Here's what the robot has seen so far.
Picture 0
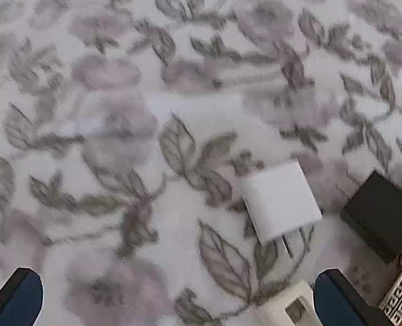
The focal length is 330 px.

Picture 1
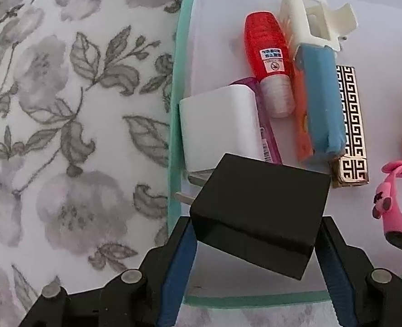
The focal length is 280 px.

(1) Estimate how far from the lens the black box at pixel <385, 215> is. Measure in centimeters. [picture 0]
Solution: 18.7 cm
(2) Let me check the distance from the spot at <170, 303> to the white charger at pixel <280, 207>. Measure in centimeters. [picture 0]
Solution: 9.2 cm
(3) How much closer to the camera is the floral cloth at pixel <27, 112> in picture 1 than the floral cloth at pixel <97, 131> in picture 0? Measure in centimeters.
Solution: 5.4 cm
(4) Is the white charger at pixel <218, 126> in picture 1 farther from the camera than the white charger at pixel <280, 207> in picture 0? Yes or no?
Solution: no
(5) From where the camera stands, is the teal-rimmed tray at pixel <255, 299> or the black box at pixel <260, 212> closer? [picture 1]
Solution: the black box
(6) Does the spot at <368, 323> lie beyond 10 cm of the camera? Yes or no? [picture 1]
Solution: no
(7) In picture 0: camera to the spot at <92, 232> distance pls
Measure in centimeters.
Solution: 21.9 cm
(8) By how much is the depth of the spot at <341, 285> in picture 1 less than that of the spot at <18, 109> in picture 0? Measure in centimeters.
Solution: 19.5 cm
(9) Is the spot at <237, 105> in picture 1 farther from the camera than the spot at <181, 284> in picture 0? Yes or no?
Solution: no
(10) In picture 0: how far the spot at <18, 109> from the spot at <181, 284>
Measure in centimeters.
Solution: 21.3 cm
